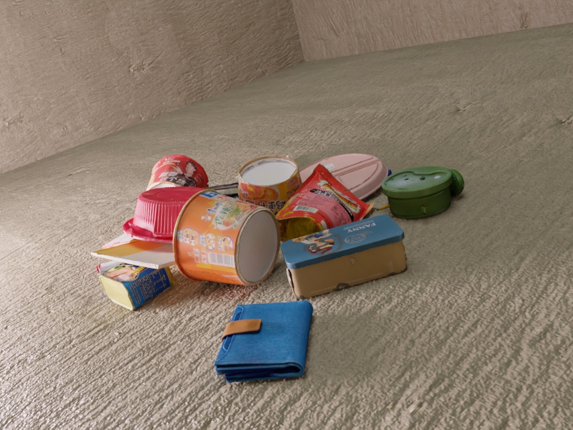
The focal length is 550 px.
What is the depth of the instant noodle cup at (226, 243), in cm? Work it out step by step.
Endpoints: (173, 239), (280, 239)
True size ≈ 16.7 cm
Apparent size = 280 - 173 = 107 px
Depth = focal length × true size / apparent size = 550 × 16.7 / 107 = 85.8 cm
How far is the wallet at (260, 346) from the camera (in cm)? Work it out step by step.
Endpoints: (221, 343), (308, 343)
True size ≈ 10.6 cm
Apparent size = 308 - 221 = 87 px
Depth = focal length × true size / apparent size = 550 × 10.6 / 87 = 67.0 cm
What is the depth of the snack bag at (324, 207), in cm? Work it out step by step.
Endpoints: (335, 178), (282, 241)
True size ≈ 14.1 cm
Apparent size = √((335 - 282)² + (241 - 178)²) = 82 px
Depth = focal length × true size / apparent size = 550 × 14.1 / 82 = 94.6 cm
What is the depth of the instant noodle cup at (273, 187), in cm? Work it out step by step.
Endpoints: (237, 183), (301, 183)
True size ≈ 11.6 cm
Apparent size = 301 - 237 = 64 px
Depth = focal length × true size / apparent size = 550 × 11.6 / 64 = 99.7 cm
